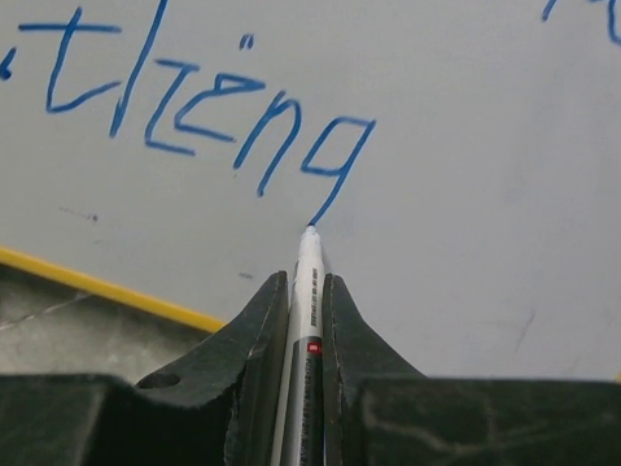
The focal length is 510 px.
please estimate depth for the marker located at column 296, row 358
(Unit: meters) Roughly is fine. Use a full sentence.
The marker located at column 296, row 358 is at a depth of 0.12 m.
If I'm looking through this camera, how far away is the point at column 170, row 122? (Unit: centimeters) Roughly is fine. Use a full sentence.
The camera is separated from the point at column 170, row 122 by 19 cm.
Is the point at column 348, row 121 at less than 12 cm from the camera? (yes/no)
no
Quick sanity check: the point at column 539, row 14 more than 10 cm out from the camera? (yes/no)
yes
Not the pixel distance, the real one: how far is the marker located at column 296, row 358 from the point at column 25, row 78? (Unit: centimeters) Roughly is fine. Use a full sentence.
From the marker located at column 296, row 358 to the point at column 25, row 78 it is 15 cm.
